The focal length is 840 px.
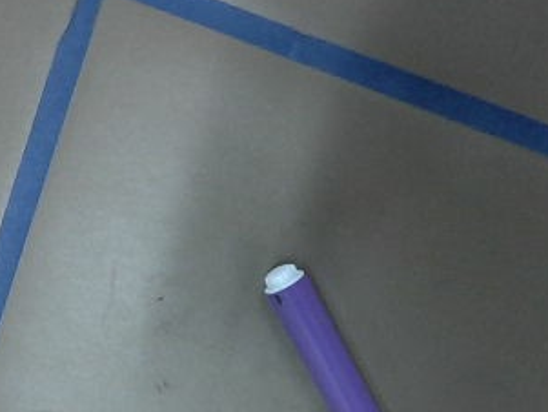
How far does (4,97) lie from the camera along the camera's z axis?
0.294 m

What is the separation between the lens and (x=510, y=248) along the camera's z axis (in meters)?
0.301

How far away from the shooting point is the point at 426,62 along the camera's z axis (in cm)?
29.5

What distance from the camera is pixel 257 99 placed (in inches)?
11.64

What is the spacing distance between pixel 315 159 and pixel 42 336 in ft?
0.382

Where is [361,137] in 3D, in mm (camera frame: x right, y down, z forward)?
(30, -23, 297)

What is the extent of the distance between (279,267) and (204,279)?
27 millimetres

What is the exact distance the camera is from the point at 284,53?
295mm

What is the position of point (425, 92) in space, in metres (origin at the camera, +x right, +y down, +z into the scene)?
(0.052, -0.039, 0.296)

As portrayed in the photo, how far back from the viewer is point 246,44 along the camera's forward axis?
11.58 inches

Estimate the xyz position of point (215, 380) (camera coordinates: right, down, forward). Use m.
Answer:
(-0.021, 0.063, 0.303)

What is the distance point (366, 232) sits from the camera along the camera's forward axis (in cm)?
30.0

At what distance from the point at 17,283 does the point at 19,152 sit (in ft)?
0.152

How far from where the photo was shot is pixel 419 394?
305mm

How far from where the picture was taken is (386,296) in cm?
30.2

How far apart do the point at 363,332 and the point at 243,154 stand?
0.252 feet

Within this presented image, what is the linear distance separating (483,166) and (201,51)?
0.105 m

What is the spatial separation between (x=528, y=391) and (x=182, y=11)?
18.2 cm
